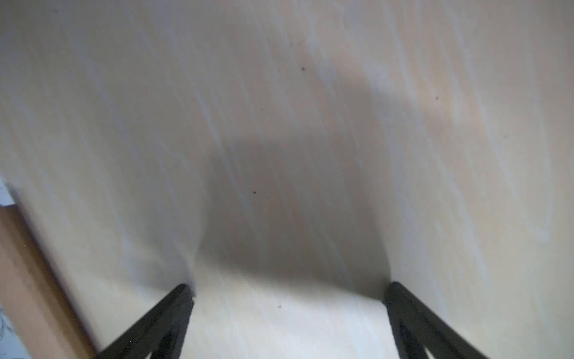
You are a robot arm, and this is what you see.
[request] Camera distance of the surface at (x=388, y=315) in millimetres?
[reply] 93
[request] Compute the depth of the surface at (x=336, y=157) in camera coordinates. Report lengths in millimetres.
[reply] 89
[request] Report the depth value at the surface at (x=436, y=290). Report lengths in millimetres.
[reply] 96
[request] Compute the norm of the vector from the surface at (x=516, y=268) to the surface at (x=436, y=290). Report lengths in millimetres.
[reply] 38
